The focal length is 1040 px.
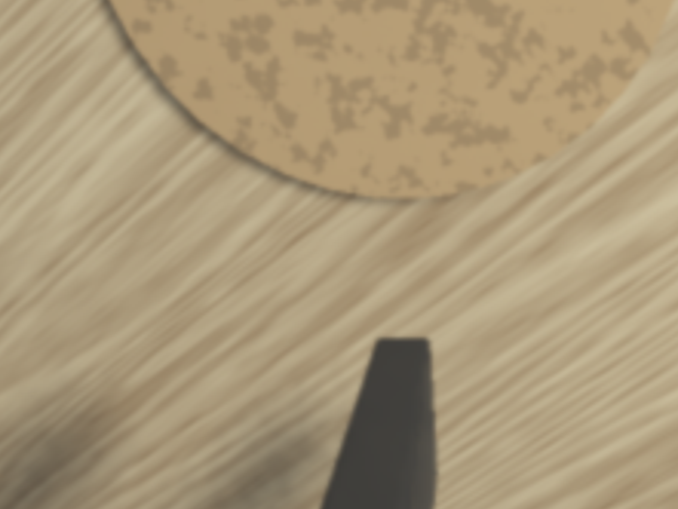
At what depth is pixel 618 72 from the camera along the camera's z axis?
0.546 feet

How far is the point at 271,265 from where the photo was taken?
0.199 metres

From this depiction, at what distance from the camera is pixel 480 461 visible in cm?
21.3

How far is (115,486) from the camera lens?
231 millimetres

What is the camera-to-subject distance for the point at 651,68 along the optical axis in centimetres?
16.9

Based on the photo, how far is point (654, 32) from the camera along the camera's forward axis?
0.162m
